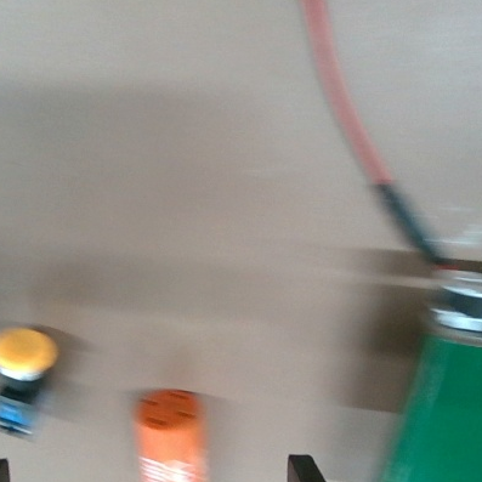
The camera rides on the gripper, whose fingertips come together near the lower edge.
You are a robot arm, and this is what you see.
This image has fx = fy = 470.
Q1. Which horizontal and vertical shift centers the end effector on the yellow-cap button located at [13, 350]?
1: 10.1 cm right / 0.9 cm up
2: 10.1 cm left / 0.9 cm up
A1. 2

Q2. How deep is the yellow-cap button located at [13, 350] relative to the fingertips, in the gripper's pointing direction?
1: 14.8 cm
2: 7.4 cm
3: 3.8 cm
A2. 1

Q3. Euclidean distance, fingertips → the orange cylinder located at [170, 414]?
1: 33.1 cm
2: 15.7 cm
A3. 2

